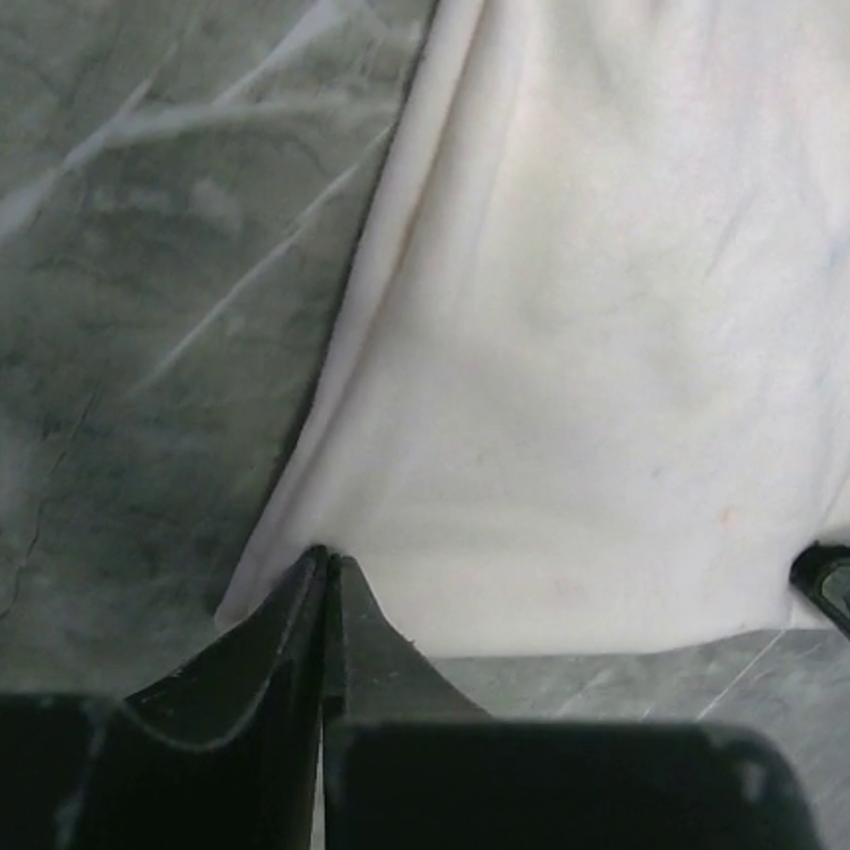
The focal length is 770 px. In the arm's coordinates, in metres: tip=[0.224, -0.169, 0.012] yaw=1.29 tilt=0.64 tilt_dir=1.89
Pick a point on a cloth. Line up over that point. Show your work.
Cloth: at (662, 339)
Where the gripper would land: (315, 559)
Offset right in the picture: about 0.082 m
Offset up in the picture: about 0.032 m
Picture right, in the arm's axes = (cos(yaw), sin(yaw)) = (cos(1.29), sin(1.29)) = (0.277, 0.961)
Picture up, in the arm's axes = (-sin(yaw), cos(yaw)) = (-0.961, 0.277)
Move = offset right * picture right + offset up * picture up = 0.082 * (0.277, 0.961) + 0.032 * (-0.961, 0.277) = (-0.008, 0.088) m
Goal = tip + move = (0.224, -0.169) + (-0.008, 0.088) = (0.216, -0.081) m
Length of the move = sqrt((-0.008)^2 + 0.088^2) = 0.088 m
Lined up already (within 0.02 m)? 0.088 >= 0.02, so no
